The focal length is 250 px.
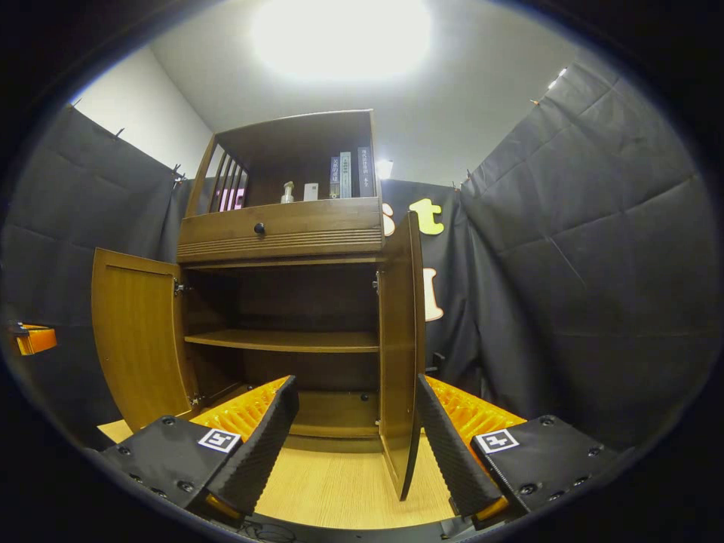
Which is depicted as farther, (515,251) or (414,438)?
(515,251)

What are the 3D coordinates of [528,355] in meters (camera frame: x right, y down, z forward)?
(0.636, 0.358, 0.713)

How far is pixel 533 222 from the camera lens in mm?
705

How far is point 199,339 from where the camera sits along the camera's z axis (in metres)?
0.499

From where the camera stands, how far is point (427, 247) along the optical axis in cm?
133.5

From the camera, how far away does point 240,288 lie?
0.831 meters

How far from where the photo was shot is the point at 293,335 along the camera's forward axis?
2.145 feet

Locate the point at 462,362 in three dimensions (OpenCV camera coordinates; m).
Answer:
(0.546, 0.553, 1.146)

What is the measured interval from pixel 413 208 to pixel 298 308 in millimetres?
984

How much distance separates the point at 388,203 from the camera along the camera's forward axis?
140.3cm

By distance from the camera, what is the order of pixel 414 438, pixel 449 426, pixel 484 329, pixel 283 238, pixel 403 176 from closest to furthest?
1. pixel 449 426
2. pixel 414 438
3. pixel 283 238
4. pixel 484 329
5. pixel 403 176

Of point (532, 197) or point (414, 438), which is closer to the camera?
point (414, 438)

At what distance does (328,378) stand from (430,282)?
0.775 metres

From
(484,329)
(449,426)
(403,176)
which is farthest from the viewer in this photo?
(403,176)

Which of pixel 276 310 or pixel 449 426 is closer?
pixel 449 426

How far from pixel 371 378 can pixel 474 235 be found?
981 mm

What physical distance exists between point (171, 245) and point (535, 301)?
1687 millimetres

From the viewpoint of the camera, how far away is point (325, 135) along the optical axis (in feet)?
2.308

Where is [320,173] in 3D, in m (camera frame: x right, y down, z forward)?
(-0.156, -0.429, 0.852)

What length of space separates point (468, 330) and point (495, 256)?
0.475m

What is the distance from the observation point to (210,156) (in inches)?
23.53

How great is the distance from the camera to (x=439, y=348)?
119.6 cm

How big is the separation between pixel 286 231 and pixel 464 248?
1089 mm
